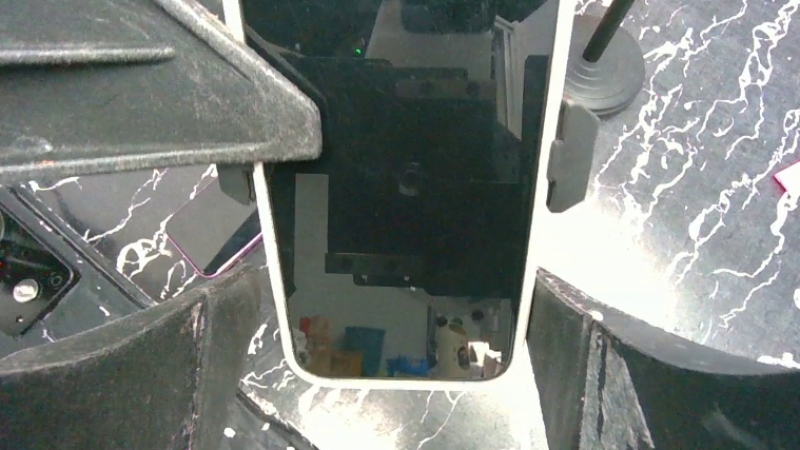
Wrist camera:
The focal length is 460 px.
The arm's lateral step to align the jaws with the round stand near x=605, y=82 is 192 mm to the right.
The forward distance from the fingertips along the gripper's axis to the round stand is 287 mm.
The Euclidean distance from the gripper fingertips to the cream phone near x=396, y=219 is 37 mm.
